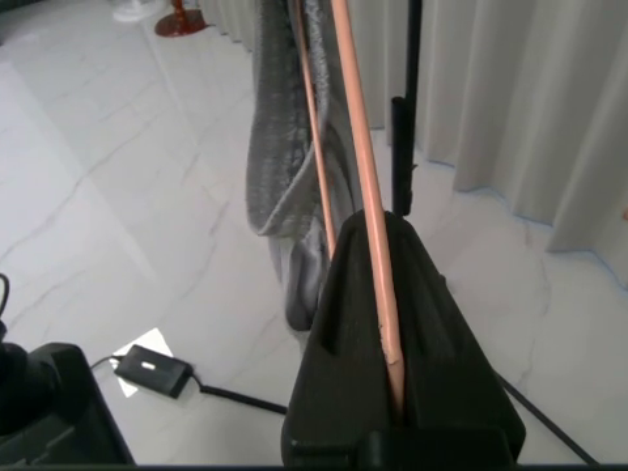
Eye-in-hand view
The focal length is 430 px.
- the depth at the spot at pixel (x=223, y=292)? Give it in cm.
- Approx. 143.6cm
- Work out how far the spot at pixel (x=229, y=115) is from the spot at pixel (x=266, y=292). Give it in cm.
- Approx. 110.3cm
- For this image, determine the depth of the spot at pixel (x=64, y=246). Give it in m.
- Approx. 1.661m
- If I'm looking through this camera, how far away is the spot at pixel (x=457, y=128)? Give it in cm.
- Approx. 151.8cm
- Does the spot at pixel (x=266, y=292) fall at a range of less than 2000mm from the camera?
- Yes
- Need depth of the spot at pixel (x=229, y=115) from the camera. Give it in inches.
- Approx. 84.3in
